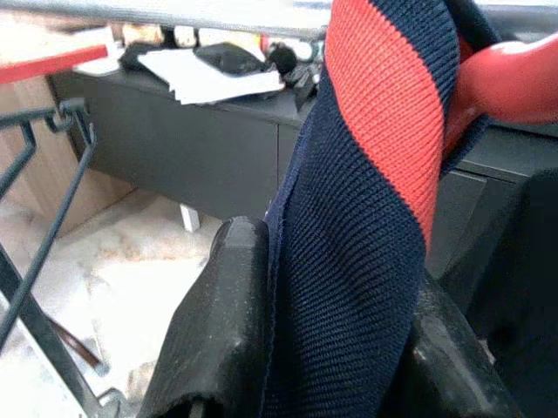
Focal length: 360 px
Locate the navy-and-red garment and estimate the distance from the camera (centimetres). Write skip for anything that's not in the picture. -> 366,219, 5.7 cm
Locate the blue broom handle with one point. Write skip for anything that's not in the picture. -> skip
